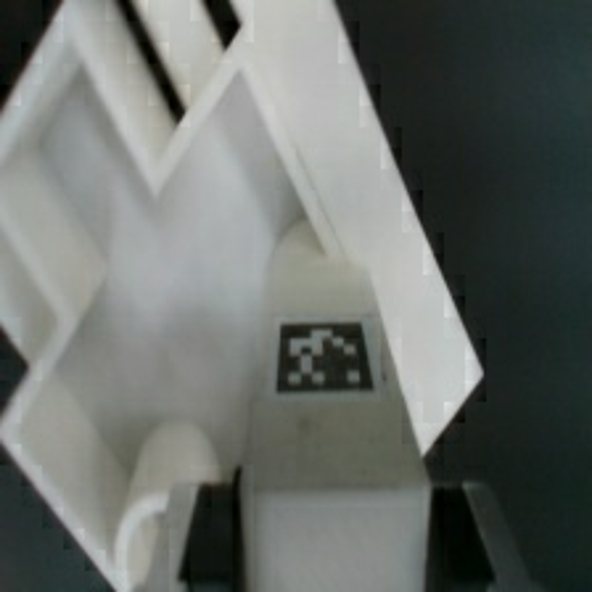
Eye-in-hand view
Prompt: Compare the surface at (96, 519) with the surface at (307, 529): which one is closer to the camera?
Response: The surface at (307, 529).

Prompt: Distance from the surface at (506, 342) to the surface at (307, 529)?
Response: 5.2 inches.

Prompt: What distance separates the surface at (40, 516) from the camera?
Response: 6.7 inches.

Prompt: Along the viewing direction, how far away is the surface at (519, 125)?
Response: 5.9 inches.

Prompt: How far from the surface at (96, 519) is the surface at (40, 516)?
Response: 1.7 inches.

